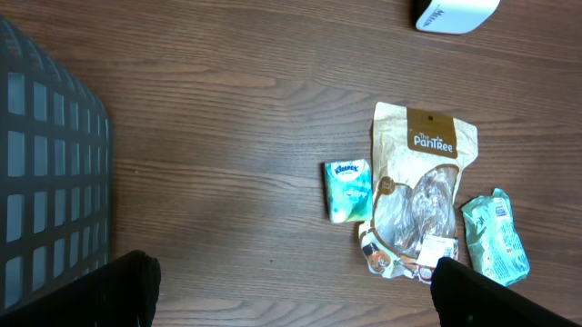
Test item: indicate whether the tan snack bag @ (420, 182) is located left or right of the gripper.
right
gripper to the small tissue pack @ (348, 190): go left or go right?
right
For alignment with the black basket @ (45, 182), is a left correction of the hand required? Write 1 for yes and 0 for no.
1
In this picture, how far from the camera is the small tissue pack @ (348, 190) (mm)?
361 millimeters
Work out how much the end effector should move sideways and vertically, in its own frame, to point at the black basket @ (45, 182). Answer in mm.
left 170 millimeters; down 27 millimeters
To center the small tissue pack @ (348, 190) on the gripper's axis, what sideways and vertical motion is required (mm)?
right 68 millimeters; down 115 millimeters
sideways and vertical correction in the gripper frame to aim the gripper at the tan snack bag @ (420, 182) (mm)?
right 163 millimeters; down 114 millimeters
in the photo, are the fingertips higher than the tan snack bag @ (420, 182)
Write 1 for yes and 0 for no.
0
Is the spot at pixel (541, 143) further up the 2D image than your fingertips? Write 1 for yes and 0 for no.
1
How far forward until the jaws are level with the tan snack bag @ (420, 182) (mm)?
258 millimeters
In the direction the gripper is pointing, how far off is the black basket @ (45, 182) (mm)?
104 millimeters
